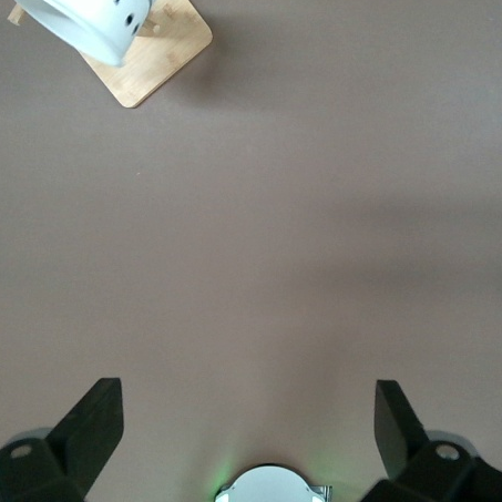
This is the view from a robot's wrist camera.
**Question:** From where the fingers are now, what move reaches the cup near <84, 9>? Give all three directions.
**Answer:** left by 13.1 cm, up by 21.9 cm, forward by 17.0 cm

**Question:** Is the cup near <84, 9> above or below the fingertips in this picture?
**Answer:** above

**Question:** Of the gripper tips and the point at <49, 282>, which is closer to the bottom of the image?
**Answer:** the gripper tips

